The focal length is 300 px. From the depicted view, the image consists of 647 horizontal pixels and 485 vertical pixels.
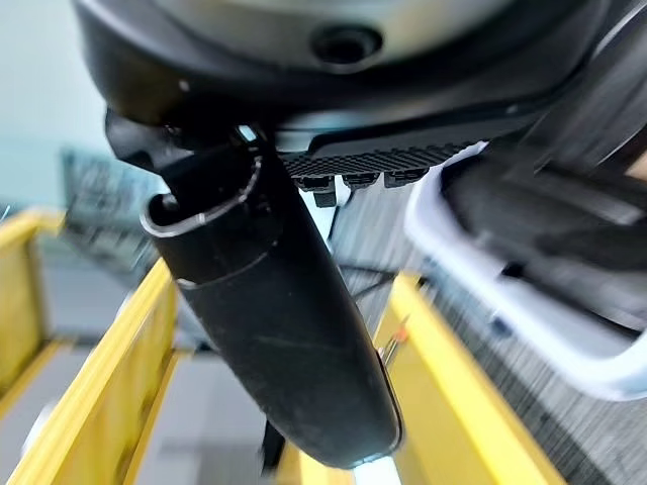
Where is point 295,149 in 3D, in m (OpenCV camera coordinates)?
(-0.005, -0.020, 0.061)

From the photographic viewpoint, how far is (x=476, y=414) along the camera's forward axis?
57.4cm

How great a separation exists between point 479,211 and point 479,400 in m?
0.390

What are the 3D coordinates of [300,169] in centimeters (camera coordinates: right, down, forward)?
(-0.6, -2.3, 8.4)

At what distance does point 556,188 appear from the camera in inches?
13.11

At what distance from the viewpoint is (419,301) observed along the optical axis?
0.809 metres

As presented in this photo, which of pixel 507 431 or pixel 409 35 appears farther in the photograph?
pixel 507 431

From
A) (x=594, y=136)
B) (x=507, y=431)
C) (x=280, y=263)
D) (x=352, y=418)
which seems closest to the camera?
(x=280, y=263)

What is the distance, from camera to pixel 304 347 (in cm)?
7.3

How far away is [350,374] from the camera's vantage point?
3.16 inches

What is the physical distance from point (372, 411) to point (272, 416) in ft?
0.096

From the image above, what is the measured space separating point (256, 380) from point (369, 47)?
2.91 inches

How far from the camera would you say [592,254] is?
0.911 ft

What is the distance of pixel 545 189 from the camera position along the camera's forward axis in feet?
1.118

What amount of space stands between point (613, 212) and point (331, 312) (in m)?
0.346

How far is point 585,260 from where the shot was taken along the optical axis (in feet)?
0.920

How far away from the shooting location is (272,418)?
8.4 cm

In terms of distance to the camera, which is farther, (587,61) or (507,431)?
(507,431)

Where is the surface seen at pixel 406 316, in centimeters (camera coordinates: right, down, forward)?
(23.5, 18.1, 84.3)

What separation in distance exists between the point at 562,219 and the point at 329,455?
34.2 cm

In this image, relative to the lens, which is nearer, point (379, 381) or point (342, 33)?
point (342, 33)

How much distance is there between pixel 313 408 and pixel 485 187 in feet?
1.321

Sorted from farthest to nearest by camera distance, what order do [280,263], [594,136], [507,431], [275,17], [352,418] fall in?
[507,431] > [594,136] > [352,418] > [280,263] > [275,17]
